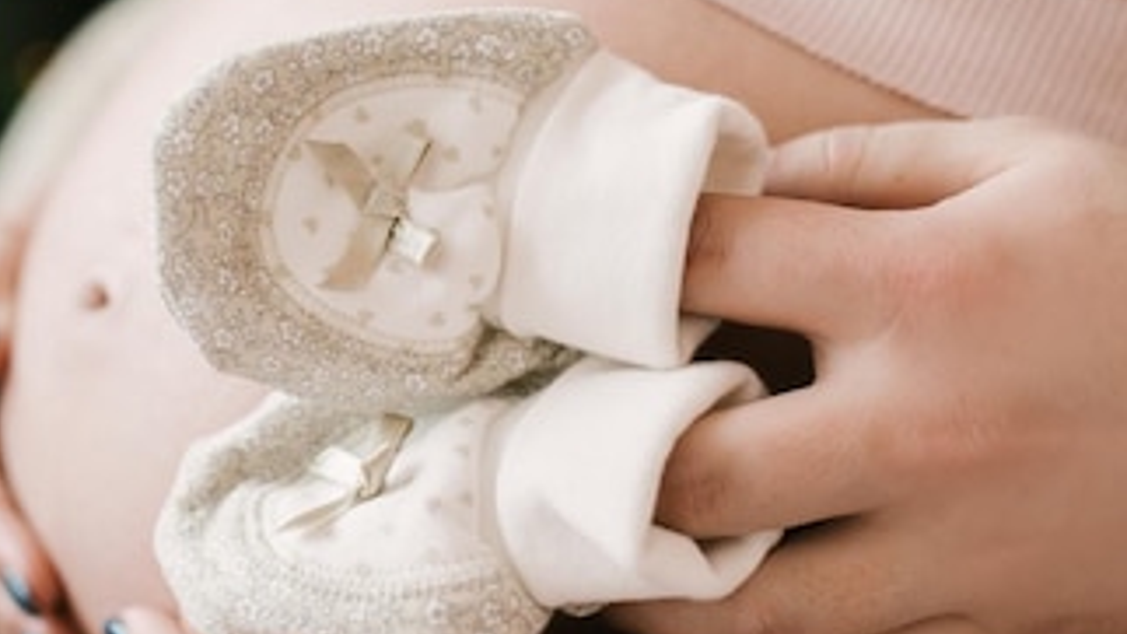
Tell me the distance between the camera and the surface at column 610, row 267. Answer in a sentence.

The picture puts the surface at column 610, row 267 at a depth of 54.1 cm.

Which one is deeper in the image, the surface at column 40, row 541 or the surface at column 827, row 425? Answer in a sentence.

Depth comparison of the surface at column 827, row 425 and the surface at column 40, row 541: the farther is the surface at column 40, row 541.

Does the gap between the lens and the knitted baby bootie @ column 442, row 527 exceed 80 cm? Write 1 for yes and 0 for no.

0

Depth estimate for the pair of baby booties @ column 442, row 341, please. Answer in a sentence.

Seen from the camera, the pair of baby booties @ column 442, row 341 lies at a depth of 55.9 cm.

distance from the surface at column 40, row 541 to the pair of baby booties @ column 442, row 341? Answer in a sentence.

The actual distance between the surface at column 40, row 541 and the pair of baby booties @ column 442, row 341 is close to 16.9 cm.

